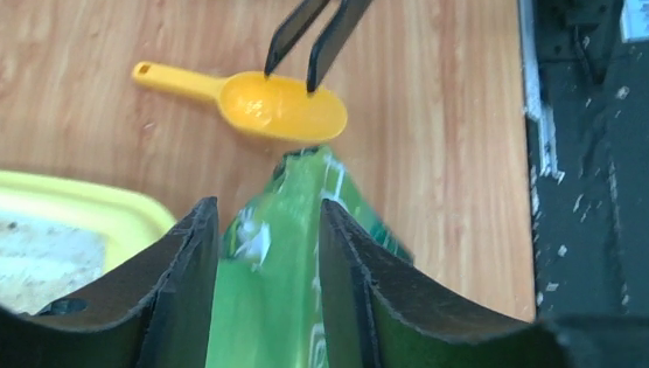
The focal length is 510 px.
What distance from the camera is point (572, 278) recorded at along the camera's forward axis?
1.418ft

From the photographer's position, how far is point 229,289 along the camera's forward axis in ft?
0.898

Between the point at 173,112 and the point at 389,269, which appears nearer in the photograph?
the point at 389,269

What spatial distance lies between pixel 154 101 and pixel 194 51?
0.067 meters

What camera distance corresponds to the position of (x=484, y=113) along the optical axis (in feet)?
1.550

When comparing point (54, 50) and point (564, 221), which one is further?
point (54, 50)

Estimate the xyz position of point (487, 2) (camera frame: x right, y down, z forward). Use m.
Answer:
(0.157, -0.177, 0.497)

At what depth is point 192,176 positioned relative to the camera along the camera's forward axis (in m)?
0.485

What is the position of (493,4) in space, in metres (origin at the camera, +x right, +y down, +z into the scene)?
(0.162, -0.175, 0.496)

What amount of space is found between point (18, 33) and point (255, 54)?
0.292 metres

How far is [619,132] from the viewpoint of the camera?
452mm

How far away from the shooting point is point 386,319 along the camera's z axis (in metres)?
0.073

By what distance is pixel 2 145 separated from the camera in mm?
514

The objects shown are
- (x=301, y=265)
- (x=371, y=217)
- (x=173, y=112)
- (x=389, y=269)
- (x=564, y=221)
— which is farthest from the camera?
(x=173, y=112)

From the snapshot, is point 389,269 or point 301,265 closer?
point 389,269

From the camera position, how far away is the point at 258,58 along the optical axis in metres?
0.506

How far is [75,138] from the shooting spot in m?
0.506

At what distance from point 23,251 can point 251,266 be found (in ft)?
1.110

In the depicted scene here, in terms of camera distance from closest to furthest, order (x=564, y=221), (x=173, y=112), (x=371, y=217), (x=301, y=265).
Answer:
(x=301, y=265) < (x=371, y=217) < (x=564, y=221) < (x=173, y=112)

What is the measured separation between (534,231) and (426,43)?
0.197 m

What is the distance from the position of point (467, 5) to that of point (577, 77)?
121 millimetres

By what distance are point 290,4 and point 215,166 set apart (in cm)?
18.8

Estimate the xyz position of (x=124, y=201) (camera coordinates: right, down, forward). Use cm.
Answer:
(-16.2, 1.4, 39.5)
